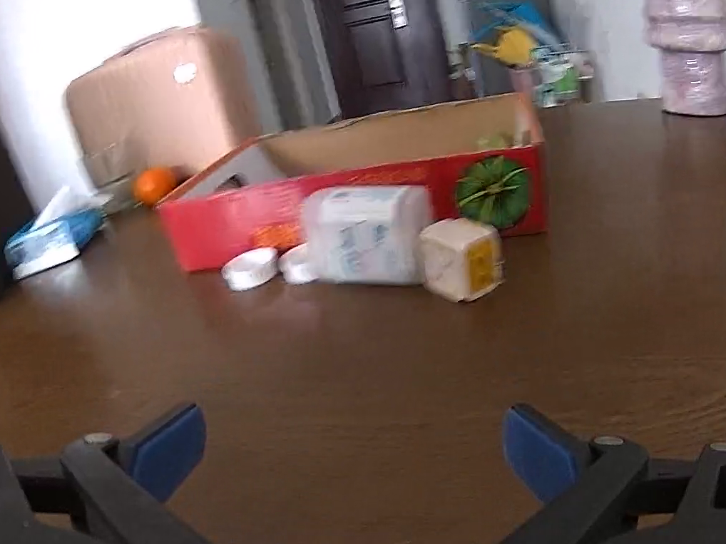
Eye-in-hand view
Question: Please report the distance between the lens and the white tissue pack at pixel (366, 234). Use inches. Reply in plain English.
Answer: Along the camera's viewing axis, the white tissue pack at pixel (366, 234) is 13.6 inches out.

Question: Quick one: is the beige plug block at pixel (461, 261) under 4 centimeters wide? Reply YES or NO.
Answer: NO.

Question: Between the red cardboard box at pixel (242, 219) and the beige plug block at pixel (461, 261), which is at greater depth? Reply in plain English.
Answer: Of the red cardboard box at pixel (242, 219) and the beige plug block at pixel (461, 261), the one with the larger depth is the red cardboard box.

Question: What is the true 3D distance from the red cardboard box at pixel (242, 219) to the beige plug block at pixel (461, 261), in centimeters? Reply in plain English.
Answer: Measured point to point, the red cardboard box at pixel (242, 219) and the beige plug block at pixel (461, 261) are 20.1 centimeters apart.

